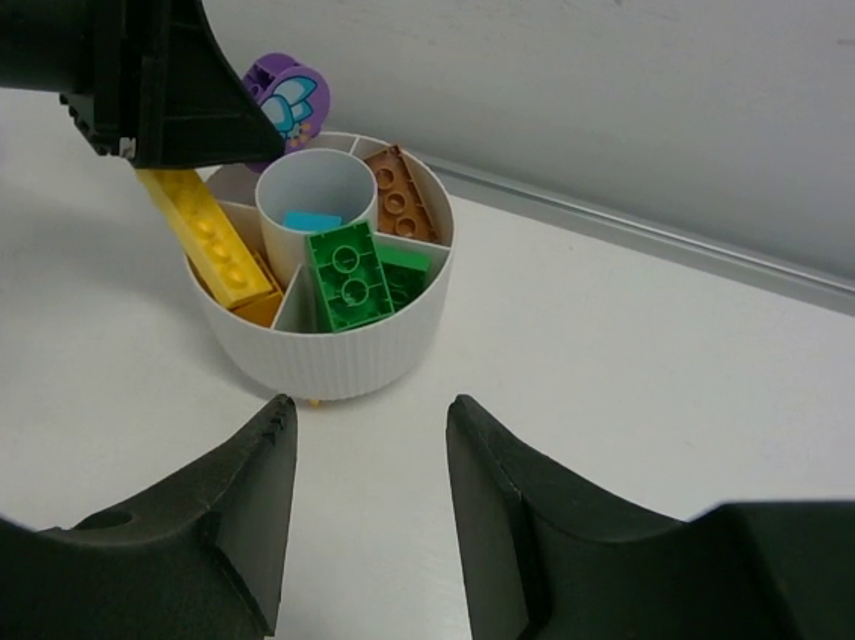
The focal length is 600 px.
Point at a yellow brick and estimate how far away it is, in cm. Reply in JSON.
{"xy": [213, 240], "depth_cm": 31.4}
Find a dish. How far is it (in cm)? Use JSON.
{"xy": [342, 350], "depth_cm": 29.6}
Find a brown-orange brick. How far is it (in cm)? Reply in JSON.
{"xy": [404, 195], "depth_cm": 35.8}
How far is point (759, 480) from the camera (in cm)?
33.9
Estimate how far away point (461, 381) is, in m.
0.376
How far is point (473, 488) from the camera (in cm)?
10.7
